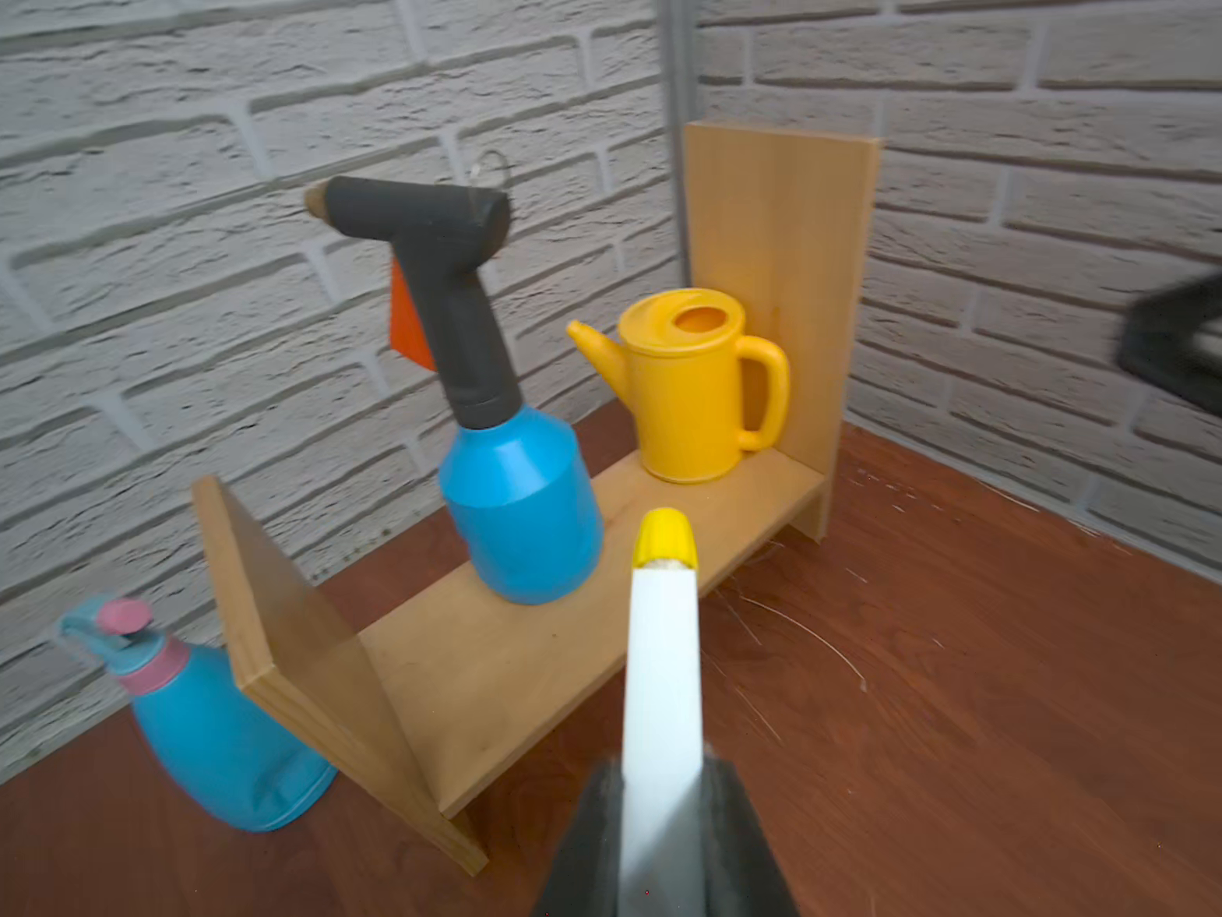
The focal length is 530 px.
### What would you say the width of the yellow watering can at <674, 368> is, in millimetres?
Best guess: 110 millimeters.

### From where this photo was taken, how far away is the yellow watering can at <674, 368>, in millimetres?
Roughly 378 millimeters from the viewpoint.

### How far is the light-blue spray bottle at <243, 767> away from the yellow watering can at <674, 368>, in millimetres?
Close to 361 millimeters.

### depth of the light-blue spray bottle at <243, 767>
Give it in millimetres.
I'd say 320 millimeters.

